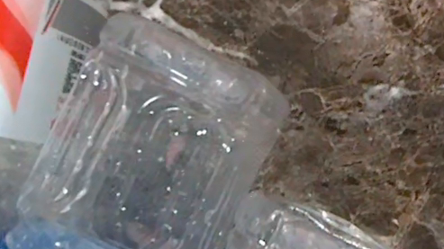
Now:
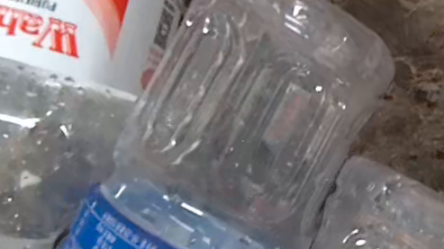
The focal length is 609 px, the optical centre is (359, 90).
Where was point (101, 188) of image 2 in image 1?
[7, 236]
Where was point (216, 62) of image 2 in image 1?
[103, 113]
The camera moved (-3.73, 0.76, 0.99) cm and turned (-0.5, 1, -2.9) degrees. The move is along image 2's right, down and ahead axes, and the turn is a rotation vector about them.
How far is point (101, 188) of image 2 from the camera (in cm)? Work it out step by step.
In image 1: (7, 236)
Lens distortion: small, but non-square pixels can throw off triangulation
Depth ≈ 16.9 cm
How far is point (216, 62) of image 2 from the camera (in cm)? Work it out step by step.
In image 1: (103, 113)
Lens distortion: small
Without the rotation = (103, 113) rotated by (0.5, -1, 2.9) degrees = (90, 94)
Parallax in x = 90 − 216 = -126 px
Pixels from centre = 90 − 359 = -269 px
Depth = (focal length × move right − pixels from centre × move ahead) / parallax = (609 × (-3.73) − (-269) × 0.99) / (-126) = (-2271.57 − (-266.31)) / (-126) = -2005.26 / (-126) = 15.9 cm
